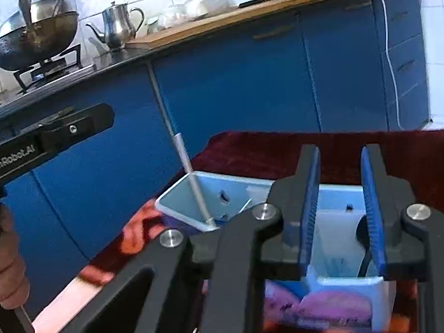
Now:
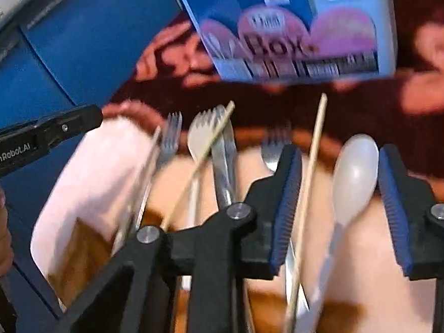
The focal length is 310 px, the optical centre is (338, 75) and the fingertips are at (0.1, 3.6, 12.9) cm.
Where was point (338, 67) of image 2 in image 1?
[330, 323]
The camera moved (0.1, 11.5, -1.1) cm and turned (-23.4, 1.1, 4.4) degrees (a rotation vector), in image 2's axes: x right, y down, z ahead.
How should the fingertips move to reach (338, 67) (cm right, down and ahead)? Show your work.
In image 1: (330, 323)
Lens distortion: too large to triangulate
Depth ≈ 26.4 cm
Right of the camera = (x - centre x) × depth / focal length = (338 - 338) × 26.4 / 310 = 0.0 cm
Down from the camera = (y - centre y) × depth / focal length = (67 - 75) × 26.4 / 310 = -0.7 cm
Offset = (right, down, depth) - fingertips = (0.0, -0.7, 26.4) - (0.1, 3.6, 12.9) = (-0.1, -4.3, 13.5) cm
Would closing now pinch that exact spot? no
